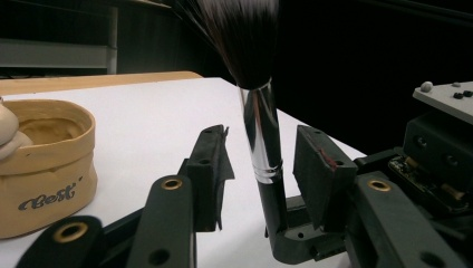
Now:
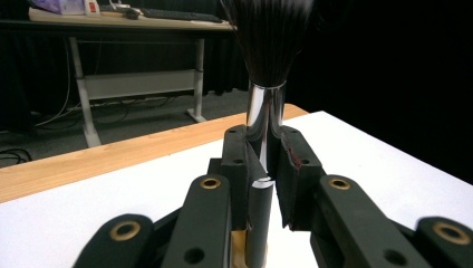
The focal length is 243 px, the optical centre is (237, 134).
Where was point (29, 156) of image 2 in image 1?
out of view
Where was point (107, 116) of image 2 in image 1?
out of view
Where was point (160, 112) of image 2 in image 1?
hidden
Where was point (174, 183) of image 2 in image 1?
hidden
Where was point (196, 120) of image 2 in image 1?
hidden
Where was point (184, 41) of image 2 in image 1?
[93, 13]
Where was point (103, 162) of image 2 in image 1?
out of view
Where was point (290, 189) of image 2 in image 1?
on the gripper
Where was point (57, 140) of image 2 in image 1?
out of view
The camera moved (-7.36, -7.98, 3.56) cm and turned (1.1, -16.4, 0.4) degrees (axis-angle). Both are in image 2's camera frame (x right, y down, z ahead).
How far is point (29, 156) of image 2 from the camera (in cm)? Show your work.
Match in image 1: out of view, so can't triangulate
Estimated depth ≈ 133.4 cm
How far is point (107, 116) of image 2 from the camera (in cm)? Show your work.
Match in image 1: out of view, so can't triangulate
Estimated depth ≈ 179.0 cm
